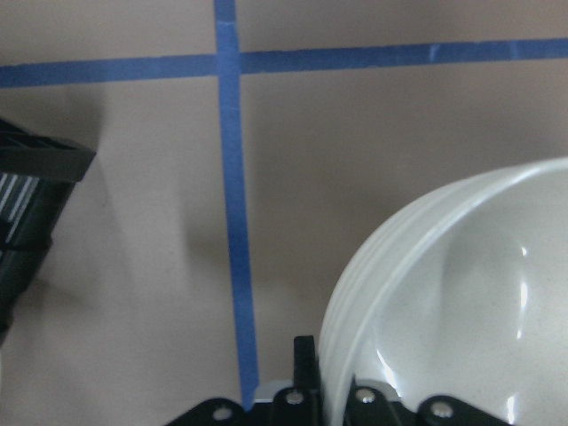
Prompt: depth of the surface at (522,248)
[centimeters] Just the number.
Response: 17.9

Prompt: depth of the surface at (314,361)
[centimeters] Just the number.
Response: 13.6

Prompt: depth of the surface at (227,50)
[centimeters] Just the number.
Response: 20.0

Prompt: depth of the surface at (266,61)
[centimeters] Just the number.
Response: 20.4

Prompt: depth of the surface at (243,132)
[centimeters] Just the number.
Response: 20.7

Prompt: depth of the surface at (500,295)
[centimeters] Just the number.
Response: 18.8

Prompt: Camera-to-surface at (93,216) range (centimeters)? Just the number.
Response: 19.9

